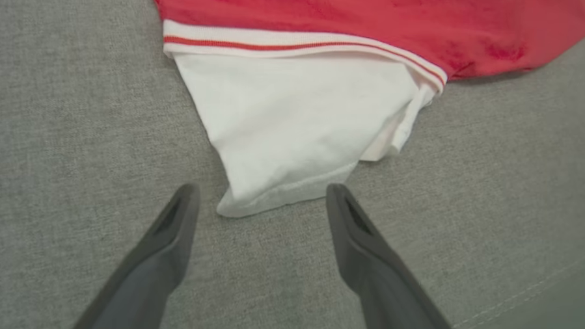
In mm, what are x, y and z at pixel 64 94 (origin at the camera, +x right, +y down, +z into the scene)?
(-104, -33, 134)

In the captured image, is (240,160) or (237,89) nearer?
(240,160)

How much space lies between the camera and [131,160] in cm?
13.2

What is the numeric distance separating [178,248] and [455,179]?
0.17m

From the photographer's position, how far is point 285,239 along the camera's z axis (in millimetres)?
144

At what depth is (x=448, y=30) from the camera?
211 millimetres

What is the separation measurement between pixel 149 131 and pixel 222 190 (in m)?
0.04

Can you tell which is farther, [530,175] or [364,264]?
[530,175]

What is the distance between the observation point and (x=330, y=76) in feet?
0.55

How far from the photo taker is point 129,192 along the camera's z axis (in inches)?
4.99

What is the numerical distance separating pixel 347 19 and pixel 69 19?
15.3 cm

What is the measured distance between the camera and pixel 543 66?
0.863 ft

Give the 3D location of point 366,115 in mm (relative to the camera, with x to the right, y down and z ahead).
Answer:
(33, -22, 151)

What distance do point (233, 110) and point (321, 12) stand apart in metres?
0.09

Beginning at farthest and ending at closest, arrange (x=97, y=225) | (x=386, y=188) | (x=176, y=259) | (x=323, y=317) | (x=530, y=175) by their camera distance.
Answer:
(x=530, y=175) > (x=386, y=188) > (x=323, y=317) > (x=97, y=225) > (x=176, y=259)

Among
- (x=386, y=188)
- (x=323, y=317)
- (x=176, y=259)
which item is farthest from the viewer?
(x=386, y=188)

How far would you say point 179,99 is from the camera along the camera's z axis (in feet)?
0.49

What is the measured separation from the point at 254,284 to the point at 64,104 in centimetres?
11.7

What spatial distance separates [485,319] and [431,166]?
0.283 feet

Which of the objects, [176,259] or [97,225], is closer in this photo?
[176,259]

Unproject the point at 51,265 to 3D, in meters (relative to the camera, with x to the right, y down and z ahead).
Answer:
(-0.091, 0.038, 0.108)

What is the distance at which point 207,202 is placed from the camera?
0.14 m

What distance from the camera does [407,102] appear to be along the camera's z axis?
17.1 cm
